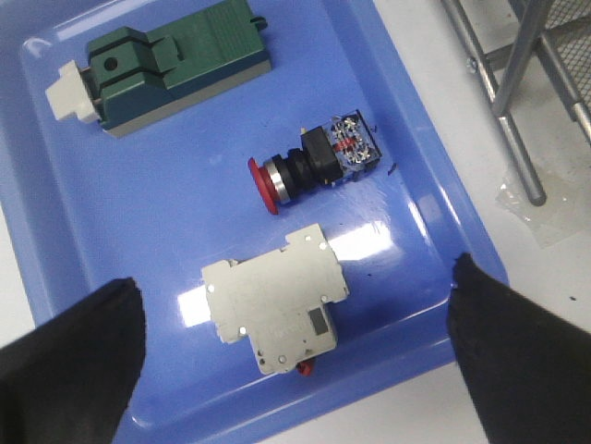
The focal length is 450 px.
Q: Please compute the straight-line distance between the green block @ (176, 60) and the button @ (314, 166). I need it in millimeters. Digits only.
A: 111
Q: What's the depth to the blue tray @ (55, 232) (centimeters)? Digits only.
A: 29.7
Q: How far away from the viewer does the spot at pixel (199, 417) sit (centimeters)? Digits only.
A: 27.2
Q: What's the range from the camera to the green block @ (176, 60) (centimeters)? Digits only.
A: 28.6
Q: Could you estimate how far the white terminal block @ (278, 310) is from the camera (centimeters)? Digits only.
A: 24.9
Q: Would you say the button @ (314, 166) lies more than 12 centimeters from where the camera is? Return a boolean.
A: True
